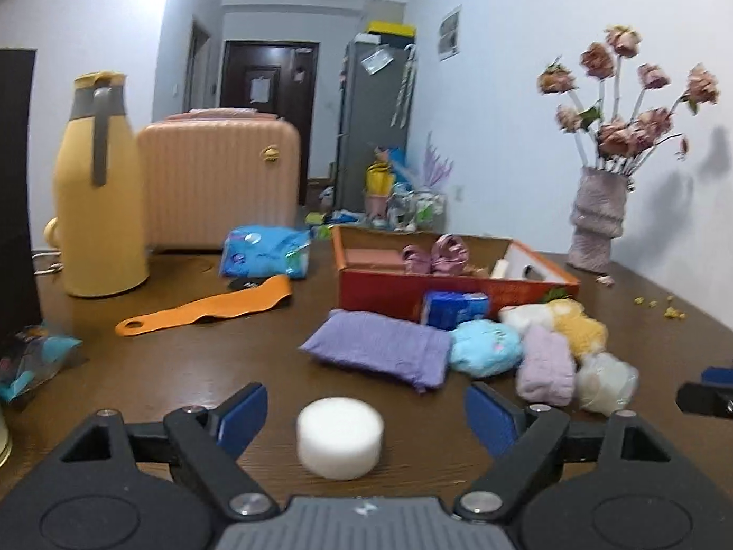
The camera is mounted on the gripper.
The yellow plush at (578,327) has a depth from the camera of 404 mm.
The lilac plush at (547,370) sits 332 mm from the camera.
Along the camera's viewing axis, the yellow jug is 398 mm out.
Measured from the camera, the folded purple cloth is 373 mm away.
